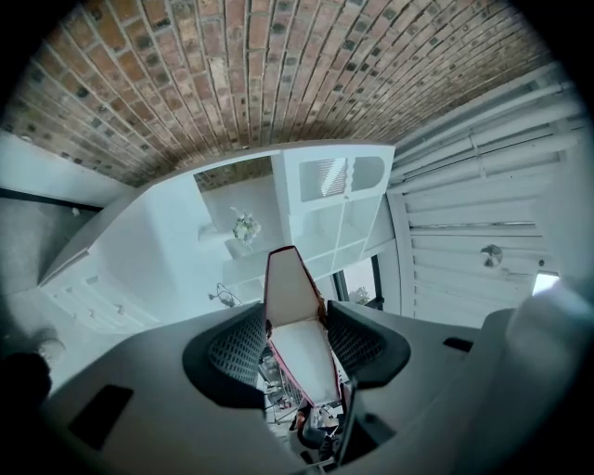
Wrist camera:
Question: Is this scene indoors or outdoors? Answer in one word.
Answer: Indoors

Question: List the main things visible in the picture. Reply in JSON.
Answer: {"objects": ["brick surface", "white cabinet with shelves", "flowers", "black and grey gripper", "pale object with a red edge"]}

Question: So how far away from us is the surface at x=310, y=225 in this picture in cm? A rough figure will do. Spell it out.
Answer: one hundred sixteen centimetres

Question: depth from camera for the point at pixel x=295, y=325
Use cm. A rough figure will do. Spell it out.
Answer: nine centimetres

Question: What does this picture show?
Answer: A fisheye view from a gripper in a room, with a white shelved cabinet, a brick surface and a pale object with a red edge between the gripper's black fingers.

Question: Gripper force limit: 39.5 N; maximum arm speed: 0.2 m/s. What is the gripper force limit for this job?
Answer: The gripper force limit is 39.5 N.

